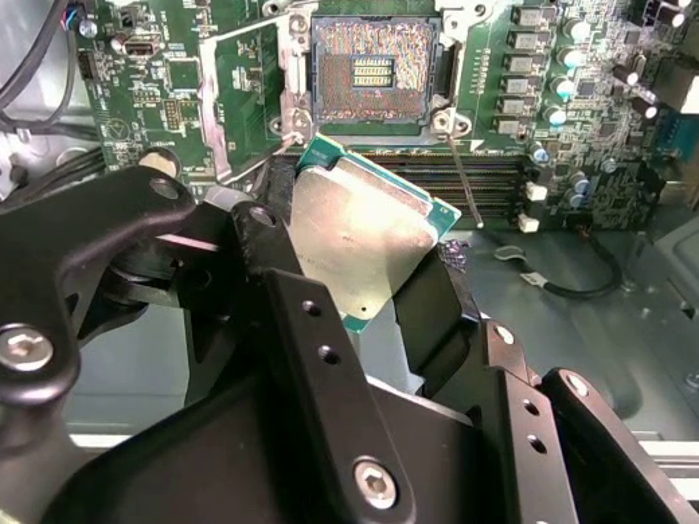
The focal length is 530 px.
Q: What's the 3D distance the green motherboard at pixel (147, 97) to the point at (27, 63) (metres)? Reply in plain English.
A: ~0.066 metres
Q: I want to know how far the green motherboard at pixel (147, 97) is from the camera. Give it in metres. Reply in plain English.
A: It's 0.262 metres away.
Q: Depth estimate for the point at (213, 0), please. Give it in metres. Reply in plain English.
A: I'd say 0.236 metres.
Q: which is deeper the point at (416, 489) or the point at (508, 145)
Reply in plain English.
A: That's the point at (508, 145).
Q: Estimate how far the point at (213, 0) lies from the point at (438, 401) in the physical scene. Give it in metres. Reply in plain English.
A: About 0.209 metres.
